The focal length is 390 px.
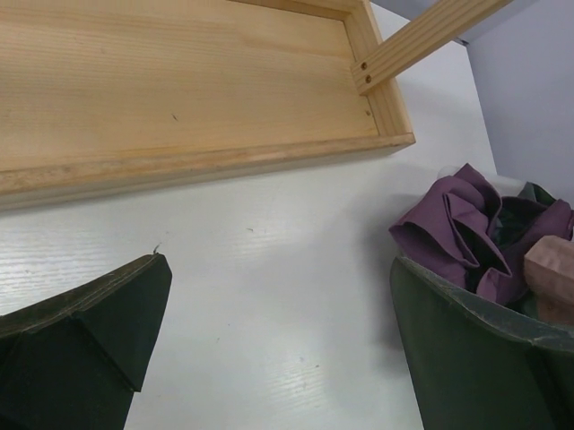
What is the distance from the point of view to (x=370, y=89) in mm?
563

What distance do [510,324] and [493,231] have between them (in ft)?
1.585

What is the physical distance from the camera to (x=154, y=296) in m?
0.135

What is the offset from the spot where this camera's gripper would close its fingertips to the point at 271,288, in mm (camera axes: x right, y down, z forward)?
(-13, 62, 270)

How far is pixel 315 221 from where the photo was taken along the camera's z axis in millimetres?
476

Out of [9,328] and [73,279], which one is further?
[73,279]

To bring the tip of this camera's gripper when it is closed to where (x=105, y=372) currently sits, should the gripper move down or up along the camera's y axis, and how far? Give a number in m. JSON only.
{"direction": "down", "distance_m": 0.023}

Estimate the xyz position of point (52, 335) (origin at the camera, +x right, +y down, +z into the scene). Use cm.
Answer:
(-4.8, 2.5, 7.9)

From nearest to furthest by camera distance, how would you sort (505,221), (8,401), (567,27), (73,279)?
(8,401) → (73,279) → (505,221) → (567,27)

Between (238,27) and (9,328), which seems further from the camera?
(238,27)

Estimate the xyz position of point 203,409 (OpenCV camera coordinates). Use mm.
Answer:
(-76, 177, 349)

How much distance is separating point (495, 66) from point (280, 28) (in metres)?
0.579

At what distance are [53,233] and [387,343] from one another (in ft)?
1.312

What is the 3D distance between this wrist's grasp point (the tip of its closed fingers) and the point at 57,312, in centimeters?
7.8

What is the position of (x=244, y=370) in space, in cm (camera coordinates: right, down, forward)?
(-4.2, 15.3, 38.0)

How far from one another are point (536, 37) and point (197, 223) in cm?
80.0

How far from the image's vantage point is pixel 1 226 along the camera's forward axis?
0.970 feet

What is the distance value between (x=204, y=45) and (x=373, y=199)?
0.966 ft

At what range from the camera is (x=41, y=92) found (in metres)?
0.330

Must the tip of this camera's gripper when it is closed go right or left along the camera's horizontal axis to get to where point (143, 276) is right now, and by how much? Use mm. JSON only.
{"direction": "left", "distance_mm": 43}

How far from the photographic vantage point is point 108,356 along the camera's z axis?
0.102 metres

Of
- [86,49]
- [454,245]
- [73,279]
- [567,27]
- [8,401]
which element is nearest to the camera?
[8,401]

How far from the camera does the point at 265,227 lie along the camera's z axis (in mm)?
434

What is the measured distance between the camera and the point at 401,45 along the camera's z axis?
1.660 ft

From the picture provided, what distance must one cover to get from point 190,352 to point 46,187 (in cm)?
18.5

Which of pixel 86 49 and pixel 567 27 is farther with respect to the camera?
pixel 567 27

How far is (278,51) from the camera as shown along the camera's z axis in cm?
50.3
